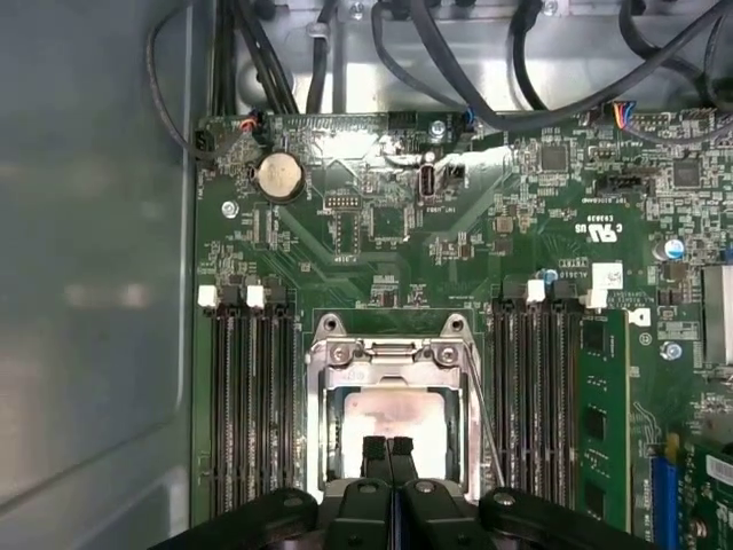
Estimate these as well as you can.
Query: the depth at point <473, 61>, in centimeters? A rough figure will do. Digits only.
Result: 22
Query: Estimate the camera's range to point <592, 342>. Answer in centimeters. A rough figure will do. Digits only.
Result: 18
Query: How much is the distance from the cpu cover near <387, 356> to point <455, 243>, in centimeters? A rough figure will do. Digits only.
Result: 6
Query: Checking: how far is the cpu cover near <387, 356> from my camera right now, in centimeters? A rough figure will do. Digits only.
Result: 20
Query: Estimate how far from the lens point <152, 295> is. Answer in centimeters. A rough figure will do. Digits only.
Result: 18
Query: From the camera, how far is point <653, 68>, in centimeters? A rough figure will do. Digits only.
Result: 19
